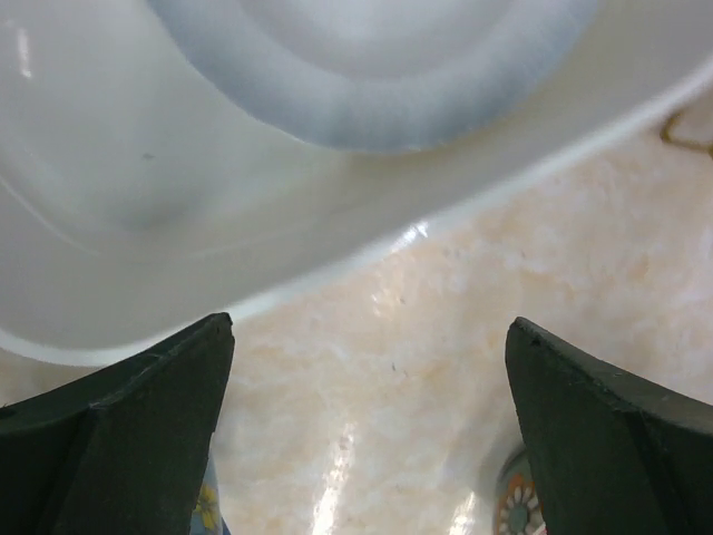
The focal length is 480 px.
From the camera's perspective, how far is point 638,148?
292 millimetres

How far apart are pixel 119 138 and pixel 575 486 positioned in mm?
238

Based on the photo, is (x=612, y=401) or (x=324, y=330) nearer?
(x=612, y=401)

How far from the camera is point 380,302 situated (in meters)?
0.30

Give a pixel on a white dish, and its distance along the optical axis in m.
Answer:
(387,100), 0.216 m

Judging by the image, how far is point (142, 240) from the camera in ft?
0.85

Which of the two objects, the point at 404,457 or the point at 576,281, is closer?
the point at 576,281

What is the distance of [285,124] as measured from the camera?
207 millimetres

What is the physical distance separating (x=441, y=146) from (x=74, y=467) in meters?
0.20

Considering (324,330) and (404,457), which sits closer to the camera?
(324,330)

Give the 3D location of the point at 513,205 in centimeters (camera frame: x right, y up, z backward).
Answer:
(9.6, 3.8, -29.2)

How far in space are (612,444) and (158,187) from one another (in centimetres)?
23.3

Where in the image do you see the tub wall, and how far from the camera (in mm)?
(108, 167), 241 mm

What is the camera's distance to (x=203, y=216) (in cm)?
26.0

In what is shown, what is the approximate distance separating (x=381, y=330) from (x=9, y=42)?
24.0cm

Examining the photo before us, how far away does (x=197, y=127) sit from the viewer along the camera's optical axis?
240mm

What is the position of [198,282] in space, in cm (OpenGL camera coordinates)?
(-7.3, -0.7, -22.3)

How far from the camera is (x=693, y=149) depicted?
11.80 inches

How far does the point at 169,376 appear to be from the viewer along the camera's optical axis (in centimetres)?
10.4
